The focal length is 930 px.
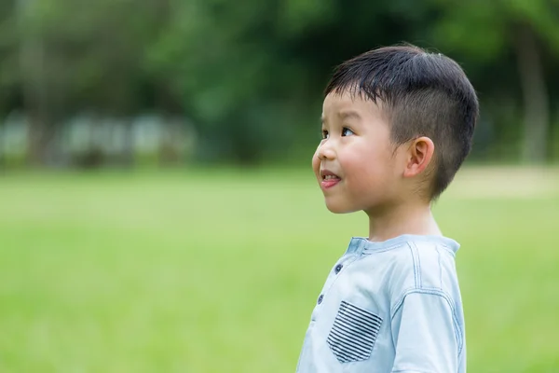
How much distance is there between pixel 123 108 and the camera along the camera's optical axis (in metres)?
41.3

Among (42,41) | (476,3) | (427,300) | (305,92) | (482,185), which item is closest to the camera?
(427,300)

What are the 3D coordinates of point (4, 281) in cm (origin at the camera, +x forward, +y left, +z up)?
(729, 216, -74)

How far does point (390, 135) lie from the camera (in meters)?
2.05

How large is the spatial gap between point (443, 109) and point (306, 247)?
6.86 m

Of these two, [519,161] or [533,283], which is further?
[519,161]

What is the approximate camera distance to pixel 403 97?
6.72 ft

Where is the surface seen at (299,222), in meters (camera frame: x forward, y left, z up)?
(11.37, -0.25, -0.44)

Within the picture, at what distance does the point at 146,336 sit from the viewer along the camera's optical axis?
5.25m

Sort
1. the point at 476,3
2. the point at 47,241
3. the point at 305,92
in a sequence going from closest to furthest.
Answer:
the point at 47,241 < the point at 476,3 < the point at 305,92

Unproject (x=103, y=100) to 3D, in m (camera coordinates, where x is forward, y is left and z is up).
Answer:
(40.59, 7.69, 3.77)

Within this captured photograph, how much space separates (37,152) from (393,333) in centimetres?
4036

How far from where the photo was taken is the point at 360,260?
2.05 metres

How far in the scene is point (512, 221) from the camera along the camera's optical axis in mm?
11266

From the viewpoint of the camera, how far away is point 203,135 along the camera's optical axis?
33.2 meters

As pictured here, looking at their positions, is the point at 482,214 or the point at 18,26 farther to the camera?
the point at 18,26

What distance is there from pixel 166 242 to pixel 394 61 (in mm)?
7805

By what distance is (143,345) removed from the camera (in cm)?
502

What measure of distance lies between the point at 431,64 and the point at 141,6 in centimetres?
3852

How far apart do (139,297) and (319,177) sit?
15.0 ft

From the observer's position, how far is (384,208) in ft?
6.90

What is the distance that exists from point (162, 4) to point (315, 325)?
39.2 meters

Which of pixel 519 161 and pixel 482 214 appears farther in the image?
pixel 519 161
